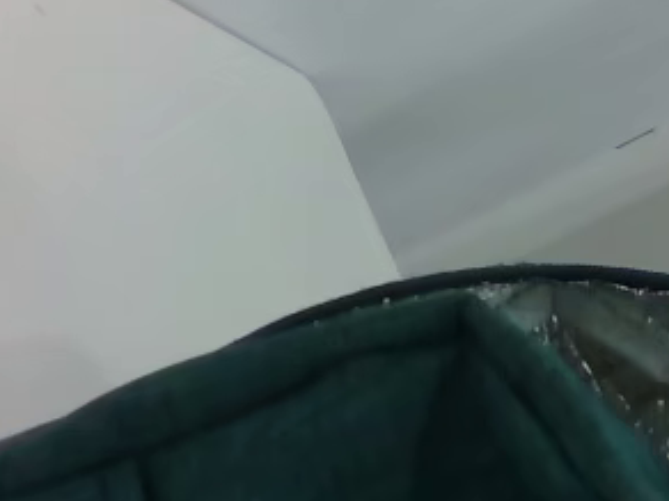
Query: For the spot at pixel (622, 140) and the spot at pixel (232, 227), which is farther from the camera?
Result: the spot at pixel (622, 140)
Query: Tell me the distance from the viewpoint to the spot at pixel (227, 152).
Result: 661 millimetres
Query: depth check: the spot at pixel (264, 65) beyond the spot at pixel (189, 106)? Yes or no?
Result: yes
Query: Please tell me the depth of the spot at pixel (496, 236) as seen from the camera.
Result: 1413 millimetres
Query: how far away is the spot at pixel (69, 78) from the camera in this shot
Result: 539 millimetres
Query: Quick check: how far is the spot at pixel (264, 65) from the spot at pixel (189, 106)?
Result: 140 millimetres
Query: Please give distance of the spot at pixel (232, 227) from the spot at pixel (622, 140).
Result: 686 millimetres
